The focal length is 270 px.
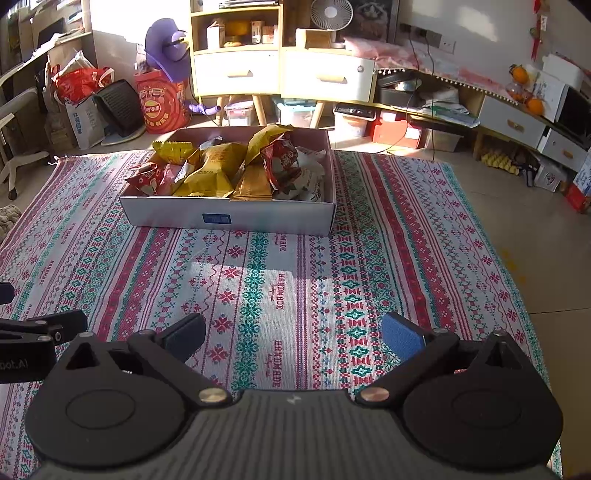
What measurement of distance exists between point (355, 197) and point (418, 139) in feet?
3.330

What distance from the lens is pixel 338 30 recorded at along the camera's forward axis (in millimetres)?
912

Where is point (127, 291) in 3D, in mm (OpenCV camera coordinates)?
(-170, 41, 246)

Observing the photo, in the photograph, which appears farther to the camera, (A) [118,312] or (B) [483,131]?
(B) [483,131]

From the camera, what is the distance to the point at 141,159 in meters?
0.414

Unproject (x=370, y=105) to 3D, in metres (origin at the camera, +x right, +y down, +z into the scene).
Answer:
(0.332, -0.627, 1.029)

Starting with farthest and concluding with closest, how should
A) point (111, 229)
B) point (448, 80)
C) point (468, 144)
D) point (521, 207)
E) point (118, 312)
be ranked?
1. point (468, 144)
2. point (521, 207)
3. point (448, 80)
4. point (111, 229)
5. point (118, 312)

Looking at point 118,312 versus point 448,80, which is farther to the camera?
point 448,80

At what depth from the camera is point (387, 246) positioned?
11.63 inches

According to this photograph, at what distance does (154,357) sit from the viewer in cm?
6.9

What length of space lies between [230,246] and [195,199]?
0.063 metres

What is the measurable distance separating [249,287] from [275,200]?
0.088 meters

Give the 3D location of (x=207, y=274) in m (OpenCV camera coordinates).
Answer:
(-0.084, 0.022, 0.260)

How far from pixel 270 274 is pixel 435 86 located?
3.932 ft

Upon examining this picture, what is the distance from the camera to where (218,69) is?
94.2 centimetres

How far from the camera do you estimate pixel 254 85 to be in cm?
100.6

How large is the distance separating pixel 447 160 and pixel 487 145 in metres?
0.335

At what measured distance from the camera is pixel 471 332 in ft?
0.727

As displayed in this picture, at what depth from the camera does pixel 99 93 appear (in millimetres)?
969

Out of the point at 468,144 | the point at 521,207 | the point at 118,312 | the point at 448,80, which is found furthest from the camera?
the point at 468,144

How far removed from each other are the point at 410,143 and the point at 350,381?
122.2 centimetres

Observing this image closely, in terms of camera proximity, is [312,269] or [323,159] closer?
[312,269]

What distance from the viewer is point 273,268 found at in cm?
26.9
